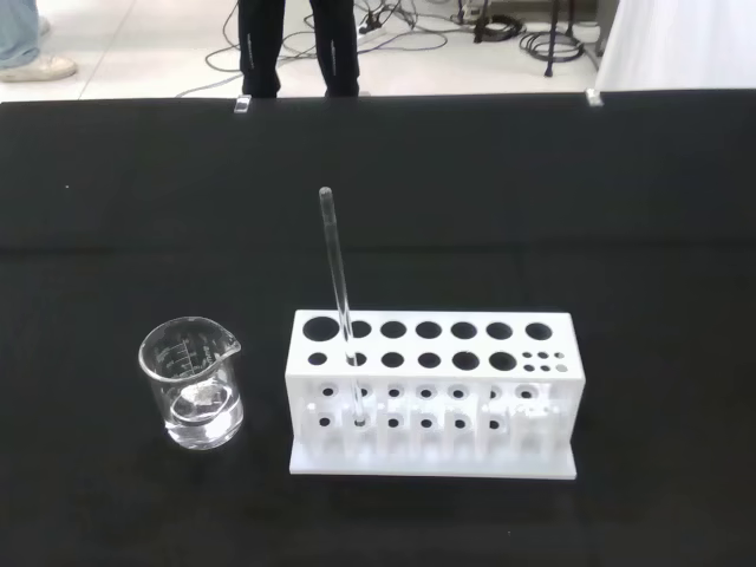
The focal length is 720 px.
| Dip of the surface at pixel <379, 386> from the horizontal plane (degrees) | 80 degrees |
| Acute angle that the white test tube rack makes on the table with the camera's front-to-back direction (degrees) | 87 degrees |
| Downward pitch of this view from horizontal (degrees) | 43 degrees |
